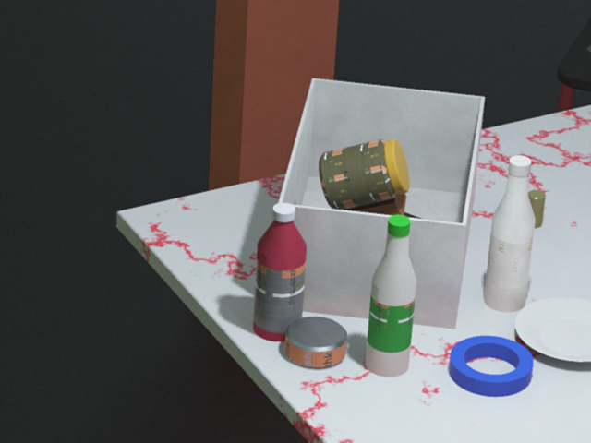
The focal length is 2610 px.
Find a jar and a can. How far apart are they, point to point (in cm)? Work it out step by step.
Jar: at (363, 173), depth ≈ 364.1 cm
Can: at (316, 342), depth ≈ 354.8 cm
Gap across the image ≈ 24.1 cm
Depth gap = 364.1 − 354.8 = 9.3 cm
Total distance = √(gap across the image² + depth gap²) = √(24.1² + 9.3²) = 25.8 cm
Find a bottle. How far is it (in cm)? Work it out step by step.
Pixel: (391, 305)
Edges: (370, 294), (414, 297)
Apparent size = √((414 − 370)² + (297 − 294)²) = 44 px
Actual size ≈ 5.9 cm
Depth = focal length × actual size ÷ apparent size = 2610 × 5.9 ÷ 44 = 350.0 cm
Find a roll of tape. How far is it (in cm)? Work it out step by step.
Pixel: (488, 380)
Edges: (450, 362), (532, 370)
Apparent size = √((532 − 450)² + (370 − 362)²) = 82 px
Actual size ≈ 11.1 cm
Depth = focal length × actual size ÷ apparent size = 2610 × 11.1 ÷ 82 = 353.3 cm
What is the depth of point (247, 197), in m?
3.94
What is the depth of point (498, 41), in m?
6.53
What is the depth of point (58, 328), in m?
5.32
